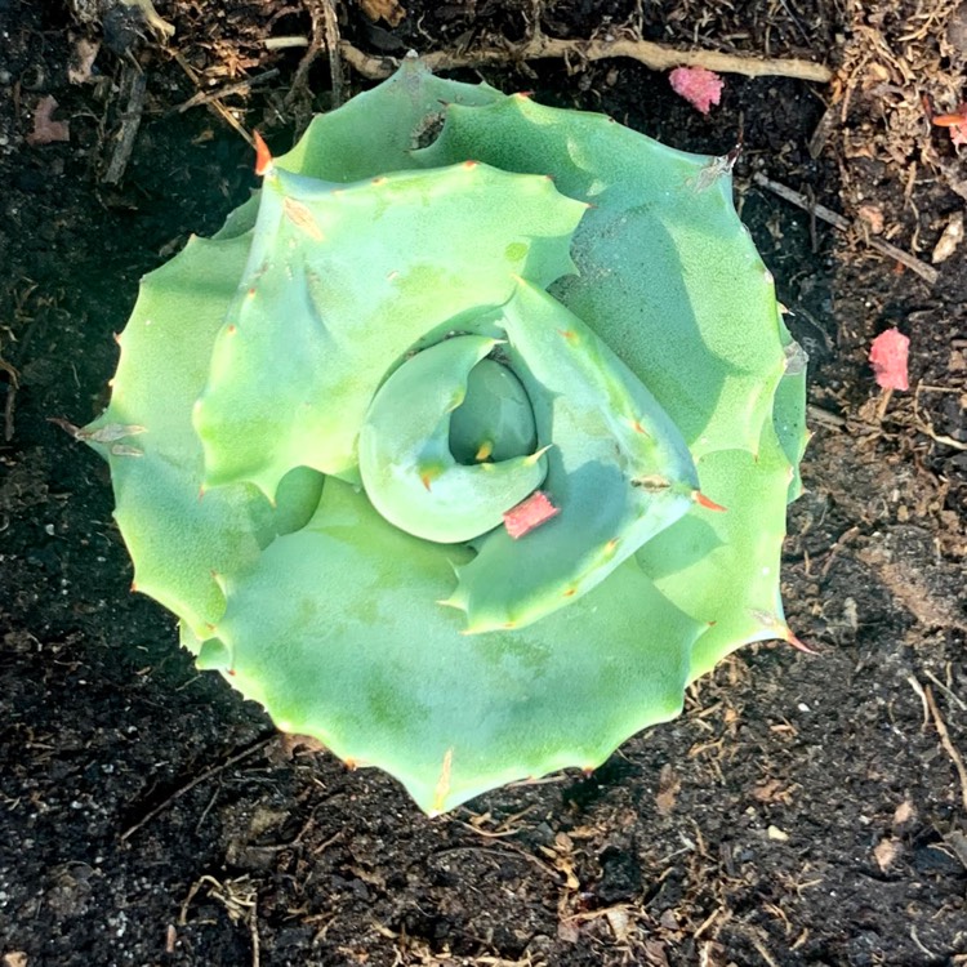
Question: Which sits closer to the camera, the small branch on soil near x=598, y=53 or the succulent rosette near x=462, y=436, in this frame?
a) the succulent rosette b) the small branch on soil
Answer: a)

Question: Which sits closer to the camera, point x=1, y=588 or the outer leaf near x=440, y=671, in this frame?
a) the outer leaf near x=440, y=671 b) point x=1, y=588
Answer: a)

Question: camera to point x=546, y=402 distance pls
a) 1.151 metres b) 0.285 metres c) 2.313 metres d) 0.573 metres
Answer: b)

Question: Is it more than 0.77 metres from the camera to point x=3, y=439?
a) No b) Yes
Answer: a)

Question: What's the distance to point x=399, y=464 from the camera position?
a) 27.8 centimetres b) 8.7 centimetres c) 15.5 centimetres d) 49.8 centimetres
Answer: a)

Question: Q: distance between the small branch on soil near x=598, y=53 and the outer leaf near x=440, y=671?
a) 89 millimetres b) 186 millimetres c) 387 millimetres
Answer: b)

